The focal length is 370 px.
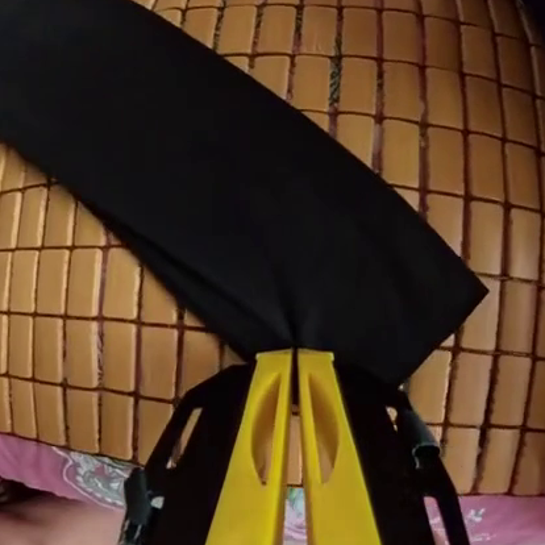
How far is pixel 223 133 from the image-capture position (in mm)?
208

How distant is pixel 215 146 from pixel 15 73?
19.1 centimetres

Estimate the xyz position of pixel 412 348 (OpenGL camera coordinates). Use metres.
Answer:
(0.074, -0.038, -0.183)

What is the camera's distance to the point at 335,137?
20.5 cm

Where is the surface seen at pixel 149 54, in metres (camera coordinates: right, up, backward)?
(-0.081, 0.147, -0.221)

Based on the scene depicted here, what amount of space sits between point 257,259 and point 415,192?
9.3 centimetres

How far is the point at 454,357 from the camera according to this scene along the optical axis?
179 millimetres

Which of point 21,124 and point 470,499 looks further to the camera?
point 21,124

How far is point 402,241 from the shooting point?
0.190 meters

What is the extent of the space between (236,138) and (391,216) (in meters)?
0.096

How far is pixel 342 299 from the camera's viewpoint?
190 mm

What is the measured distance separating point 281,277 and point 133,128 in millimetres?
130

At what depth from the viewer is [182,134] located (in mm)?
210

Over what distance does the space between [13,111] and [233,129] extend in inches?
6.86

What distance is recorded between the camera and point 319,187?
0.198 m

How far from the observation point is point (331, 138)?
0.202 metres

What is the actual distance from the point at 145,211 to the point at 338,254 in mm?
111

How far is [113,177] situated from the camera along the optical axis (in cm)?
21.2

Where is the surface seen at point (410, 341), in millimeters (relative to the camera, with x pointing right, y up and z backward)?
(73, -35, -183)
